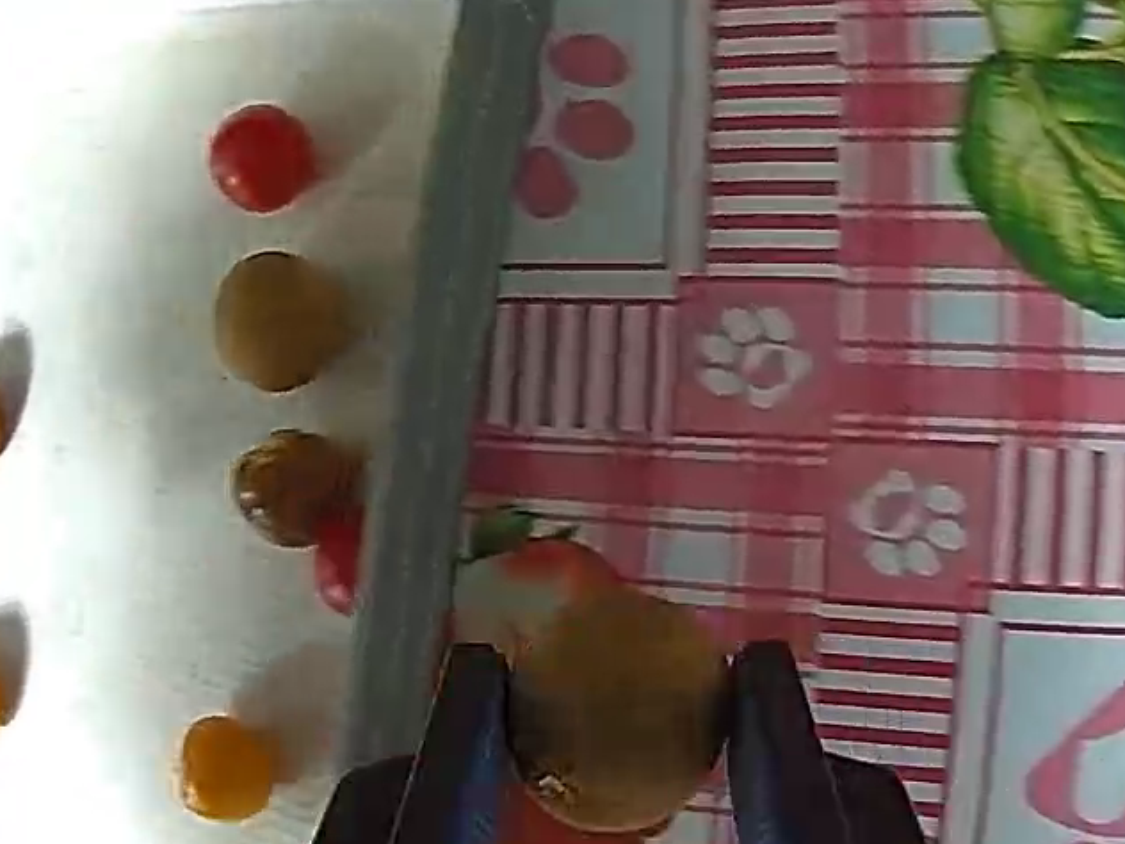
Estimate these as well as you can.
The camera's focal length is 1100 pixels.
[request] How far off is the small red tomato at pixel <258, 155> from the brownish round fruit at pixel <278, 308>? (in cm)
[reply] 3.4
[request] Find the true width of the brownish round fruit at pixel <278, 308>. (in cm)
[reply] 2.6
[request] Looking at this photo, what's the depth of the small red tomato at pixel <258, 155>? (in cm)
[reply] 20.7
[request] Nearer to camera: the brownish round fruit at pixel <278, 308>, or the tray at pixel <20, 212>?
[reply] brownish round fruit
